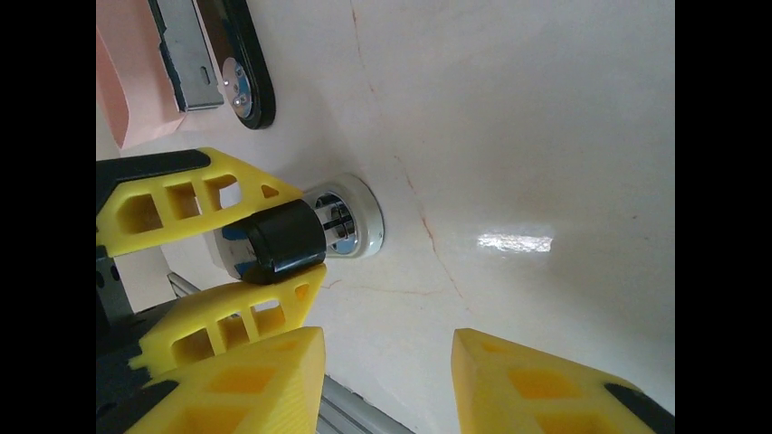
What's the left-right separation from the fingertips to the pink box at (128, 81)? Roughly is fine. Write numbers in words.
Left fifteen centimetres.
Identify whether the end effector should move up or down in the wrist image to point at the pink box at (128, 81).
Up.
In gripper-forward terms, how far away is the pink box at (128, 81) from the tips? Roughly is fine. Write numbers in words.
Fourteen centimetres.
